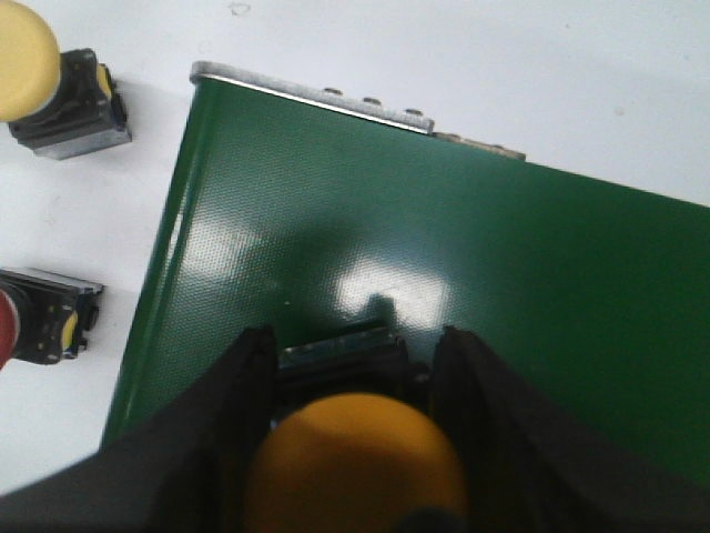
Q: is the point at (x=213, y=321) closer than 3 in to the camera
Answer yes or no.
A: no
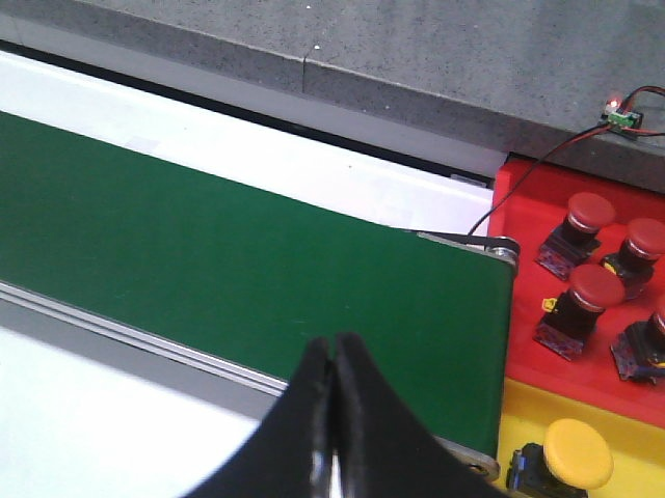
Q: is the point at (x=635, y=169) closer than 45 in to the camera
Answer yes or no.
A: yes
